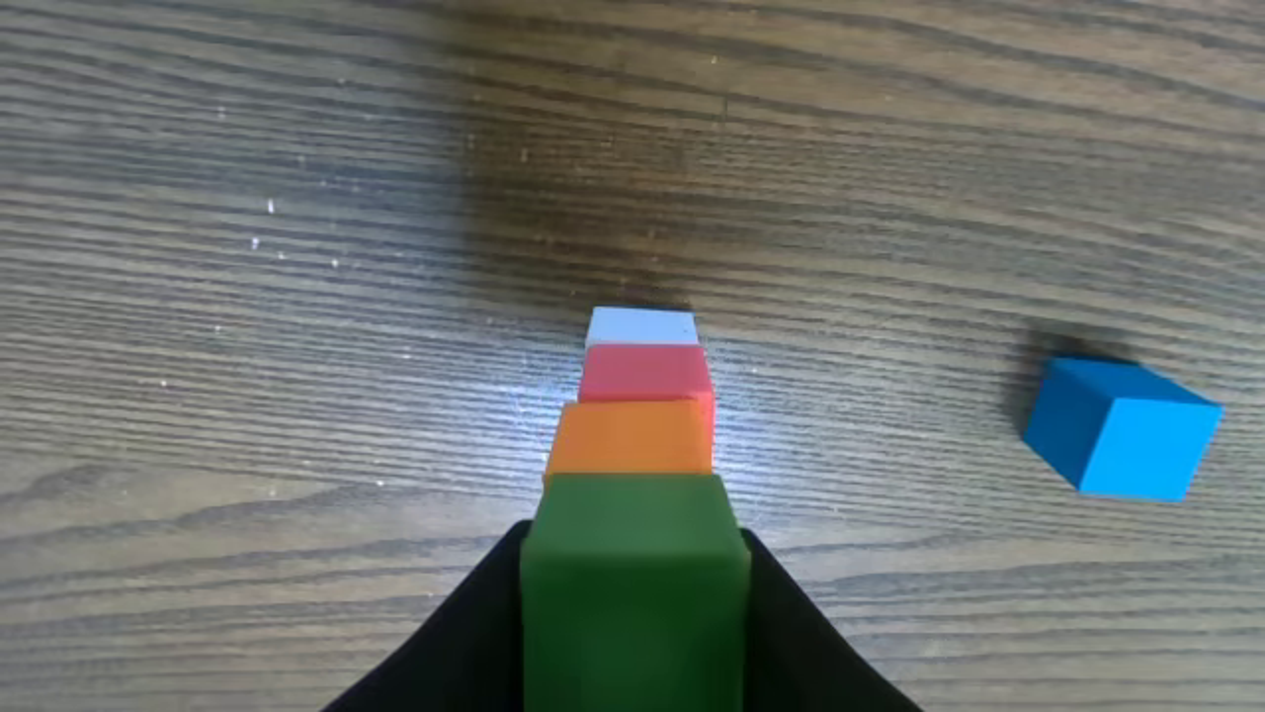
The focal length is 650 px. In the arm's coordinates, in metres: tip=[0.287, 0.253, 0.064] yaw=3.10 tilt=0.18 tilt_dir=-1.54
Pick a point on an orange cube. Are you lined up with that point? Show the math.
Orange cube: pixel (631, 440)
Spot straight below the gripper: (631, 561)
Offset right in the picture ≈ -0.002 m
Offset up in the picture ≈ 0.015 m
Picture right, in the arm's axes = (cos(yaw), sin(yaw)) = (cos(3.10), sin(3.10)) = (-0.999, 0.042)
Picture up, in the arm's axes = (-sin(yaw), cos(yaw)) = (-0.042, -0.999)
Move = offset right · picture right + offset up · picture up = -0.002 · (-0.999, 0.042) + 0.015 · (-0.042, -0.999) = (0.001, -0.015) m
Goal = tip + move = (0.287, 0.253) + (0.001, -0.015) = (0.288, 0.238) m
Distance to move = √(0.001² + (-0.015)²) = 0.015 m
Lined up (within 0.02 m)? 0.015 < 0.02, so yes
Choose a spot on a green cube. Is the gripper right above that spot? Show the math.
Green cube: pixel (633, 564)
Spot straight below the gripper: (631, 561)
Offset right in the picture ≈ -0.001 m
Offset up in the picture ≈ 0.013 m
Picture right, in the arm's axes = (cos(yaw), sin(yaw)) = (cos(3.10), sin(3.10)) = (-0.999, 0.042)
Picture up, in the arm's axes = (-sin(yaw), cos(yaw)) = (-0.042, -0.999)
Move = offset right · picture right + offset up · picture up = -0.001 · (-0.999, 0.042) + 0.013 · (-0.042, -0.999) = (0.000, -0.013) m
Goal = tip + move = (0.287, 0.253) + (0.000, -0.013) = (0.287, 0.240) m
Distance to move = √(0.000² + (-0.013)²) = 0.013 m
Lined up (within 0.02 m)? 0.013 < 0.02, so yes
